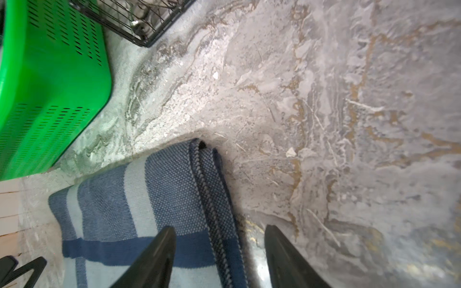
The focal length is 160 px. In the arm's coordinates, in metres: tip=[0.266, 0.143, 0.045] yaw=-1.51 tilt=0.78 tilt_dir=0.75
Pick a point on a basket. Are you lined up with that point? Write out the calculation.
Basket: pixel (55, 73)
Where the gripper would land if lowered vertically: (247, 218)
Gap right in the image ~ -0.180 m
Gap up in the image ~ 0.125 m
Image right, in the arm's axes = (cos(yaw), sin(yaw)) = (cos(-1.51), sin(-1.51)) = (0.061, -0.998)
Image up, in the arm's axes = (-sin(yaw), cos(yaw)) = (0.998, 0.061)
Move = gap right * image right + gap up * image up = -0.180 * (0.061, -0.998) + 0.125 * (0.998, 0.061) = (0.114, 0.187) m
Target = tip + move = (0.266, 0.143) + (0.114, 0.187) = (0.380, 0.330) m
Length of the move = sqrt(0.114**2 + 0.187**2) = 0.219 m
Lined up (within 0.02 m)? 0.219 >= 0.02, so no
